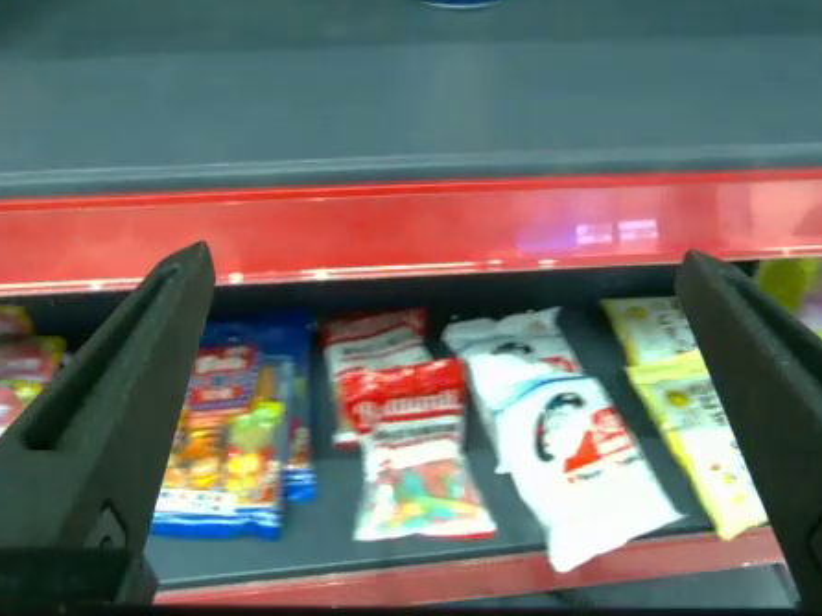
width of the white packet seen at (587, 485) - 116 mm
